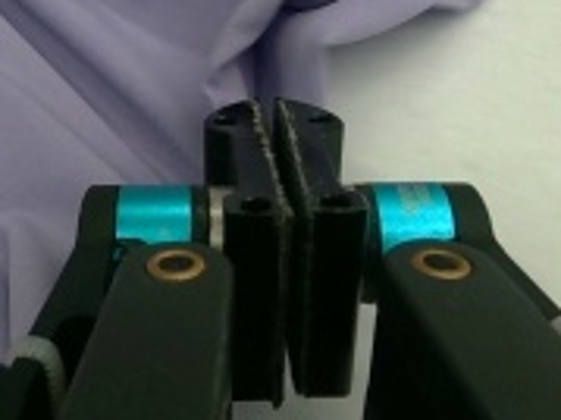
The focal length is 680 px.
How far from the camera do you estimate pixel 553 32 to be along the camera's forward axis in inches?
5.14

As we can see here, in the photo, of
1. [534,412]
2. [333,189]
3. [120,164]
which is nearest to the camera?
[534,412]

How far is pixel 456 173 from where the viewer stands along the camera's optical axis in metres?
0.118

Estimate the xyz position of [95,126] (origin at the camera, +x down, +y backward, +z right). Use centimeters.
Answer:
(-1.4, -11.1, -3.1)

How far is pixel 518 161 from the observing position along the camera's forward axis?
0.119m

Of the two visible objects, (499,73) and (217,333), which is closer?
(217,333)

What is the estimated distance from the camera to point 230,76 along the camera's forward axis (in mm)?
115

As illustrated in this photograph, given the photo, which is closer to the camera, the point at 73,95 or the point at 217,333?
the point at 217,333

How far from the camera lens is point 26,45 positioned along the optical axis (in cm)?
11.8

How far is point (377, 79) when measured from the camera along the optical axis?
0.412ft

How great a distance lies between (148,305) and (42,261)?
1.65 inches

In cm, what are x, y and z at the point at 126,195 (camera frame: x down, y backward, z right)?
(-0.2, -8.7, -2.0)

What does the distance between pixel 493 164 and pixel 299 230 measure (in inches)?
1.99

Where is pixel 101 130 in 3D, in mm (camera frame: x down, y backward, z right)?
(-13, -111, -30)

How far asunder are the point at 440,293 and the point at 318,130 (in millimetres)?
34

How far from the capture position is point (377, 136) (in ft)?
0.398

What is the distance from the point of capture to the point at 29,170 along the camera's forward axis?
0.107 meters

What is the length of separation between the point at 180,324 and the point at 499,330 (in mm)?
30

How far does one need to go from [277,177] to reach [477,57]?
57 mm

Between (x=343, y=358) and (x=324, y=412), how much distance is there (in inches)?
0.61

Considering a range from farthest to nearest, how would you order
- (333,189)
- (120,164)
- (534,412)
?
(120,164)
(333,189)
(534,412)

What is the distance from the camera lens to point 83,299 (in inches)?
2.87
